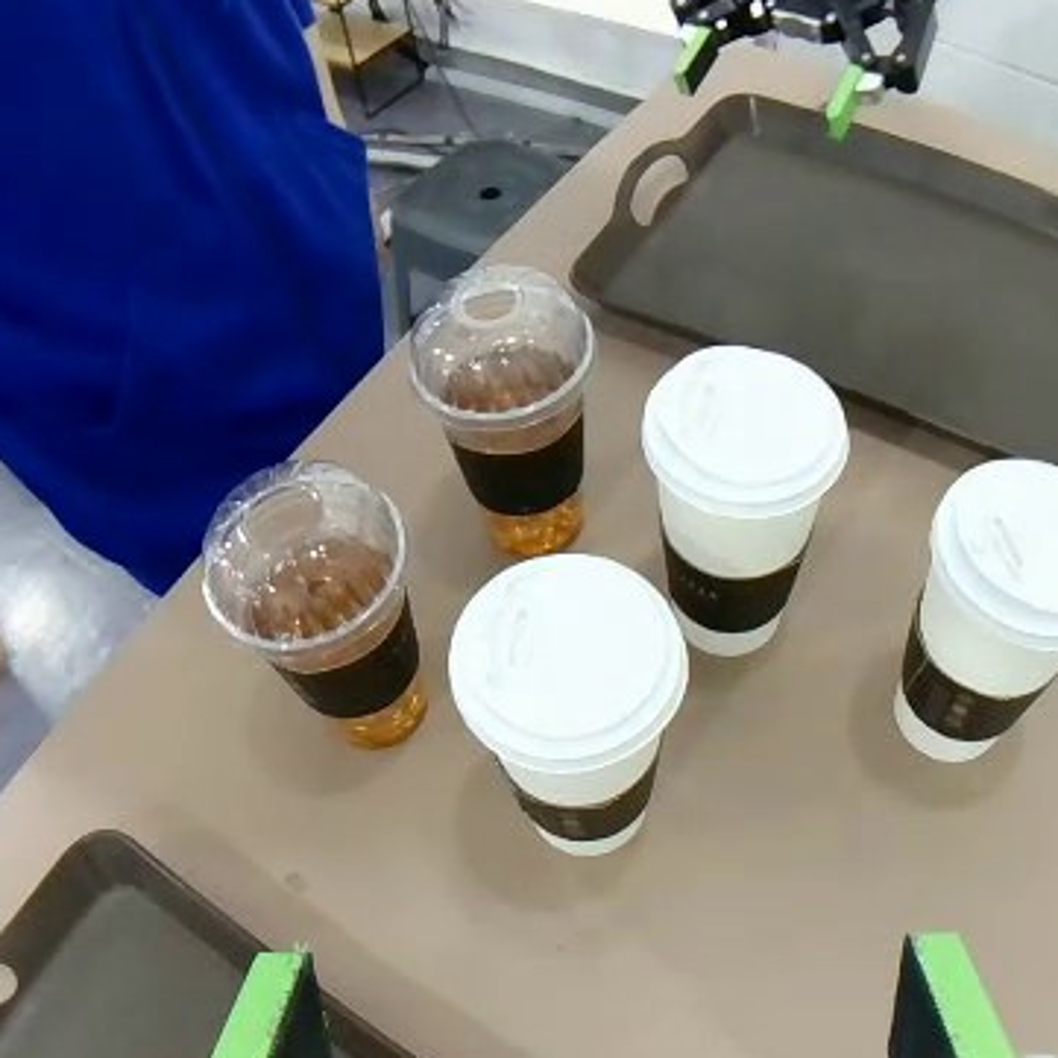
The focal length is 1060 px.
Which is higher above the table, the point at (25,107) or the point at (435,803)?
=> the point at (25,107)
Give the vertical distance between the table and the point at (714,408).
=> 6.7 inches
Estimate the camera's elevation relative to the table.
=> 20.3 inches
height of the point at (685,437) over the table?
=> 6.7 inches
